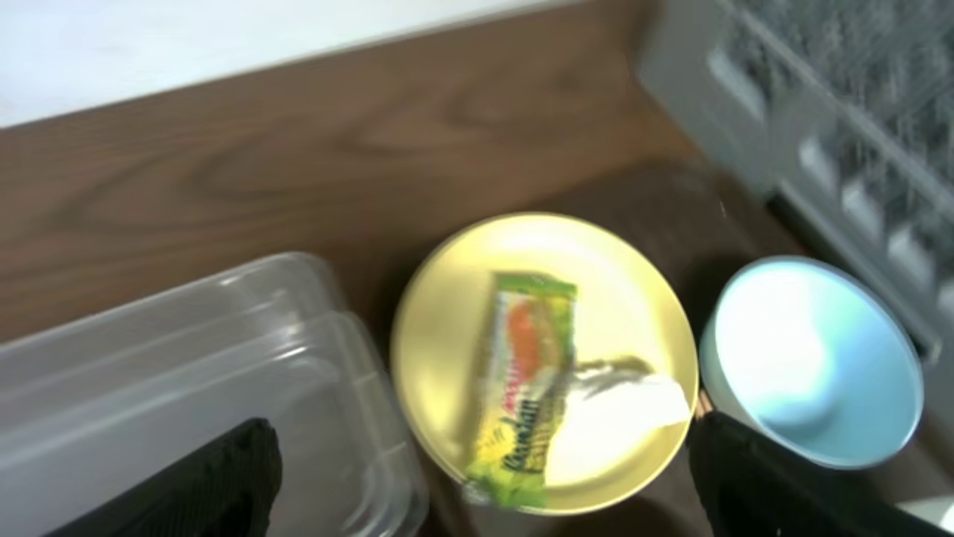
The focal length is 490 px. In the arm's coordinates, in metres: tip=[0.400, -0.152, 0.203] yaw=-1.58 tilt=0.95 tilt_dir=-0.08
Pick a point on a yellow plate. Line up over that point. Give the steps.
Yellow plate: at (631, 322)
Spot straight below the gripper: (441, 496)
Offset right in the picture ≈ 0.120 m
Offset up in the picture ≈ 0.106 m
Picture right, in the arm's axes = (cos(yaw), sin(yaw)) = (cos(-1.58), sin(-1.58)) = (-0.009, -1.000)
Picture up, in the arm's axes = (-sin(yaw), cos(yaw)) = (1.000, -0.009)
Move = offset right · picture right + offset up · picture up = 0.120 · (-0.009, -1.000) + 0.106 · (1.000, -0.009) = (0.105, -0.121) m
Goal = tip + move = (0.400, -0.152) + (0.105, -0.121) = (0.505, -0.273) m
Distance to move = √(0.105² + (-0.121)²) = 0.160 m
Lined up before moving (within 0.02 m)? 0.160 ≥ 0.02, so no
